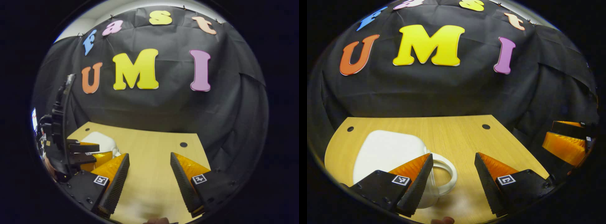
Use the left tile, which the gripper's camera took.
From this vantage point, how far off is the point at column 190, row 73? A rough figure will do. Approximately 63 cm.
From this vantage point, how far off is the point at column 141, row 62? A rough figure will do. Approximately 68 cm.
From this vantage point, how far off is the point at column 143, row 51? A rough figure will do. Approximately 65 cm.
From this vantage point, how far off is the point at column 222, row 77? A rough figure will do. Approximately 61 cm.
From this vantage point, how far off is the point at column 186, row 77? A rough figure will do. Approximately 64 cm.
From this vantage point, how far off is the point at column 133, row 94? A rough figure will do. Approximately 77 cm.
